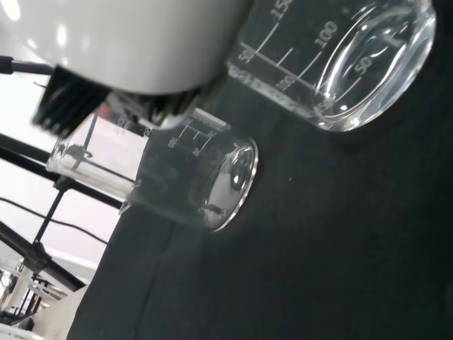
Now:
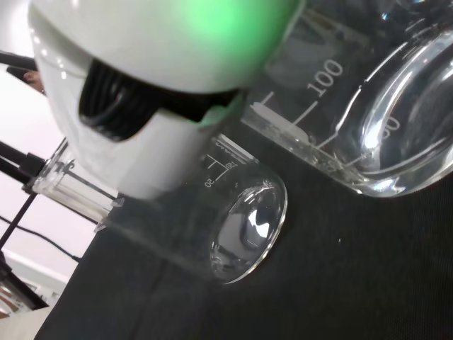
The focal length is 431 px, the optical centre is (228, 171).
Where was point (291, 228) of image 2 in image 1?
[260, 178]
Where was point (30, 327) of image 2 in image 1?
[72, 305]
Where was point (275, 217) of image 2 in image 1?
[248, 172]
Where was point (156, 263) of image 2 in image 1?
[166, 228]
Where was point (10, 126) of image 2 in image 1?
[36, 132]
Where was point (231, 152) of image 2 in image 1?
[208, 123]
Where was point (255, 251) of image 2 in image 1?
[235, 201]
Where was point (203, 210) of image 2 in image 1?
[193, 174]
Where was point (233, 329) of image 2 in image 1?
[220, 263]
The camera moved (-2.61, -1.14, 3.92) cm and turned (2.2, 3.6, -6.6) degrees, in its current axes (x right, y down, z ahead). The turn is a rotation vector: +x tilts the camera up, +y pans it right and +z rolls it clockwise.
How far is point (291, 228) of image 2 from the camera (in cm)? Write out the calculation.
Same point in image 1: (260, 178)
Lens distortion: small
With the camera's turn undone = (260, 178) rotated by (-2.2, -3.6, 6.6) degrees = (231, 197)
Shift in x = 231 - 291 = -60 px
Pixels from centre = 231 - 228 = 3 px
Depth = (focal length · move right - pixels from centre · move ahead) / shift = (431 · (-2.61) - 3 · 3.92) / (-60) = (-1124.91 - 11.76) / (-60) = -1136.67 / (-60) = 18.9 cm
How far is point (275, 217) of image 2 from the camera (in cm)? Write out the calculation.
Same point in image 1: (248, 172)
Lens distortion: small
With the camera's turn undone = (248, 172) rotated by (-2.2, -3.6, 6.6) degrees = (220, 189)
Shift in x = 220 - 275 = -55 px
Pixels from centre = 220 - 228 = -8 px
Depth = (focal length · move right - pixels from centre · move ahead) / shift = (431 · (-2.61) - (-8) · 3.92) / (-55) = (-1124.91 - (-31.36)) / (-55) = -1093.55 / (-55) = 19.9 cm
